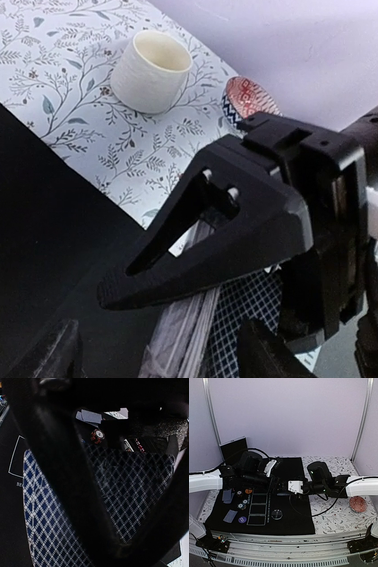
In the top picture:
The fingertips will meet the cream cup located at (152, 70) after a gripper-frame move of 1.1cm left, 5.3cm up and 33.2cm forward.
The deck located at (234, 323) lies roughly 3.2cm from the fingertips.
